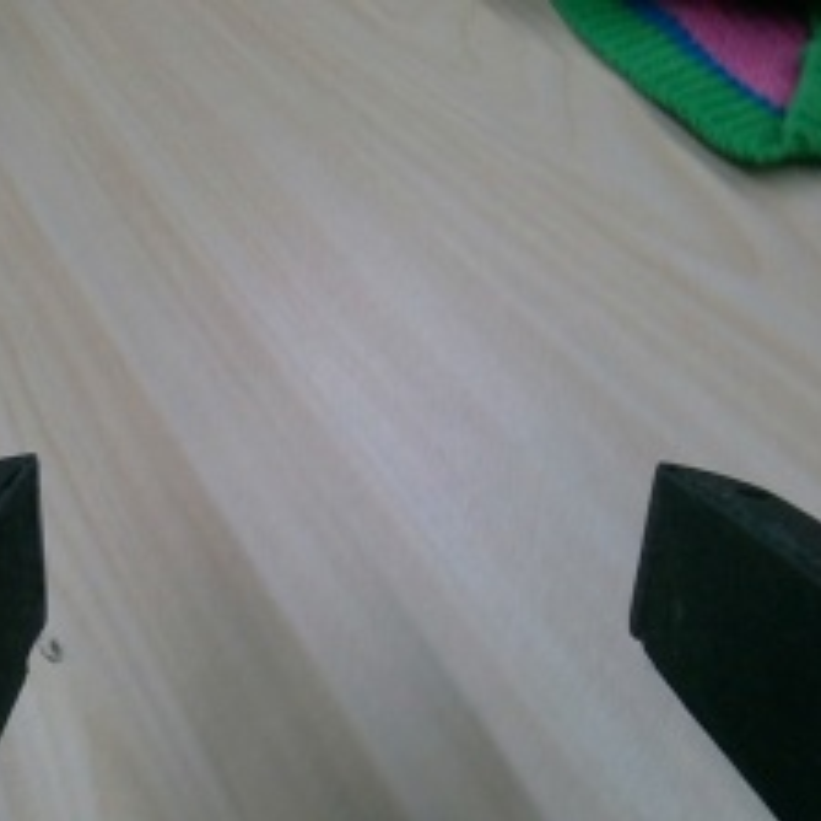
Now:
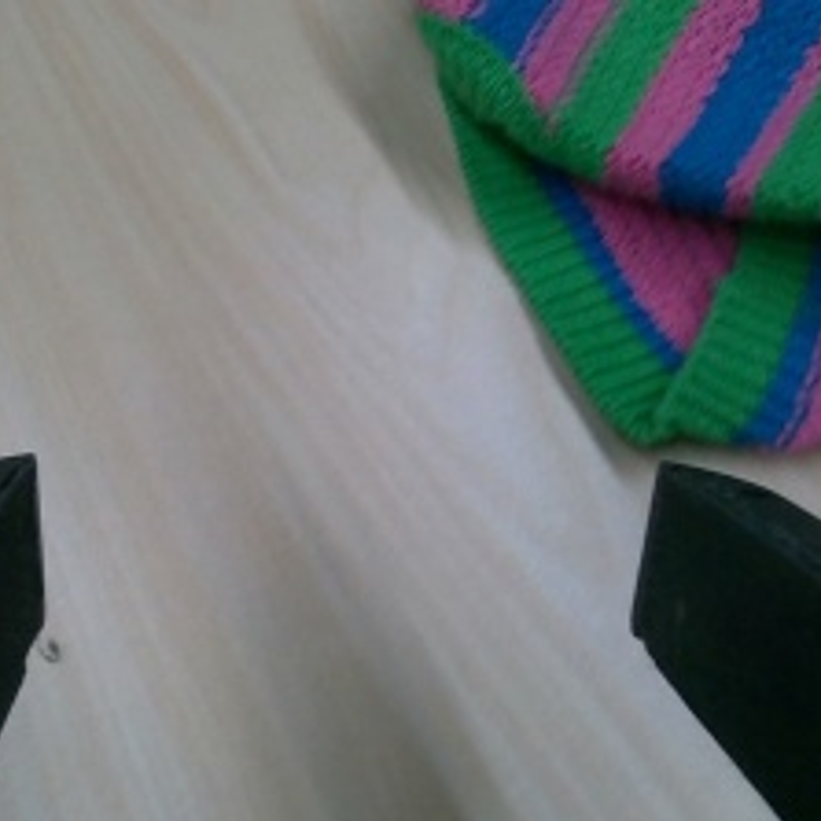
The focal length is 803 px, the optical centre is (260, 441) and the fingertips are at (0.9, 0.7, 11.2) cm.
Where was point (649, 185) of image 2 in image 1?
out of view
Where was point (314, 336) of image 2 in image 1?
[450, 127]
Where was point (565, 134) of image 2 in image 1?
out of view
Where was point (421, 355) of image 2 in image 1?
[548, 131]
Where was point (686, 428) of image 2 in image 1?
[807, 144]
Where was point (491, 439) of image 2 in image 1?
[629, 186]
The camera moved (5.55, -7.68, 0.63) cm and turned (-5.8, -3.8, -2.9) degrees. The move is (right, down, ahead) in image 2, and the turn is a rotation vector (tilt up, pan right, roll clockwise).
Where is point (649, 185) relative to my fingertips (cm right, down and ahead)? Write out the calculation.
In image 1: out of view, so can't triangulate
Estimated depth: about 17.4 cm
Right of the camera = (x - centre x) * depth / focal length = (649 - 260) * 17.4 / 803 = 8.4 cm
Down from the camera = (y - centre y) * depth / focal length = (185 - 441) * 17.4 / 803 = -5.5 cm
From the fingertips = (right, down, depth) - fingertips = (8.4, -5.5, 17.4) - (0.9, 0.7, 11.2) = (7.5, -6.2, 6.2) cm
Between the fingers? no
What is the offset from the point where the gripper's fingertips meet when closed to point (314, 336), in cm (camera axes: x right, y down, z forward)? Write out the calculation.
In image 1: (450, 127)
Lens distortion: small
With the camera's turn undone = (450, 127) rotated by (5.8, 3.8, 2.9) degrees = (537, 34)
Disparity in y = 34 - 336 = -302 px
Pixels from centre = 34 - 441 = -407 px
Depth = (focal length * move down - pixels from centre * move ahead) / disparity = (803 * (-7.68) - (-407) * 0.63) / (-302) = (-6167.04 - (-256.41)) / (-302) = -5910.63 / (-302) = 19.6 cm
Right of the camera = (x - centre x) * depth / focal length = (314 - 260) * 19.6 / 803 = 1.3 cm
Down from the camera = (y - centre y) * depth / focal length = (336 - 441) * 19.6 / 803 = -2.6 cm
From the fingertips = (right, down, depth) - fingertips = (1.3, -2.6, 19.6) - (0.9, 0.7, 11.2) = (0.4, -3.3, 8.4) cm
Between the fingers? no
